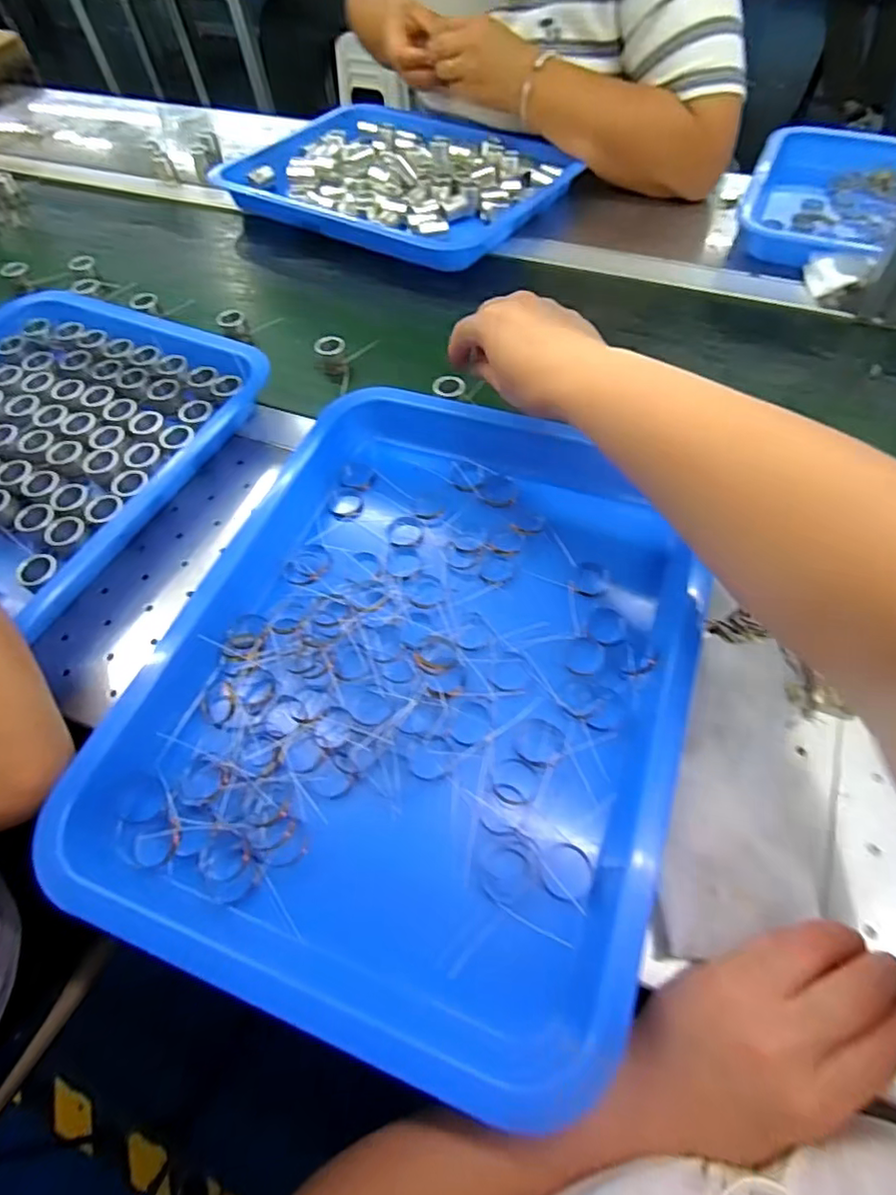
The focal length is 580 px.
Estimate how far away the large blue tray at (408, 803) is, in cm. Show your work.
Opposite edges: (577, 433), (282, 1023)
Physical size ≈ 39.8 cm
Size in pixels = √((577 − 282)² + (1023 − 433)²) = 660 px
Distance = focal length × physical size ÷ size in pixels = 580 × 39.8 ÷ 660 = 35.0 cm
